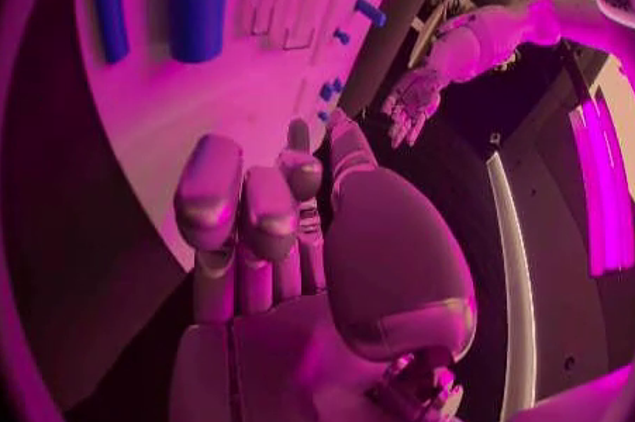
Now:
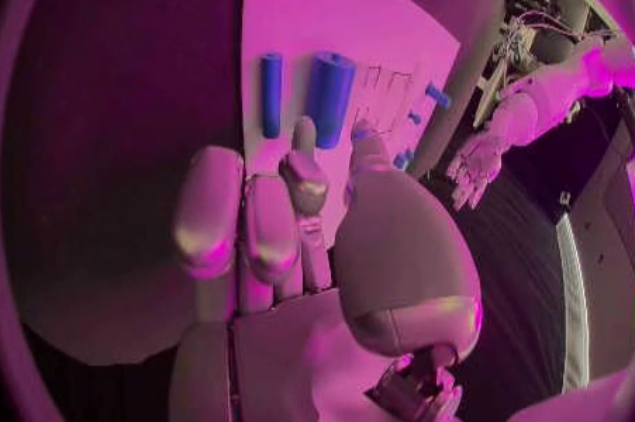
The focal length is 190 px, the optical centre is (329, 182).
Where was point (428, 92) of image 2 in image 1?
[359, 6]
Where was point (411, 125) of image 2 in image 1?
[339, 46]
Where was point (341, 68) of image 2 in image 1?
out of view
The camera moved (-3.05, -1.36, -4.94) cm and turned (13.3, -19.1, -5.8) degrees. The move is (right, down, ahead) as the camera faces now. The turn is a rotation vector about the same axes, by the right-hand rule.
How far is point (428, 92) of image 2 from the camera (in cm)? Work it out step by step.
Same point in image 1: (359, 6)
Lens distortion: too large to triangulate
Depth ≈ 26.7 cm
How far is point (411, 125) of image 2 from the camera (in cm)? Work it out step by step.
Same point in image 1: (339, 46)
Lens distortion: too large to triangulate
Depth ≈ 31.5 cm
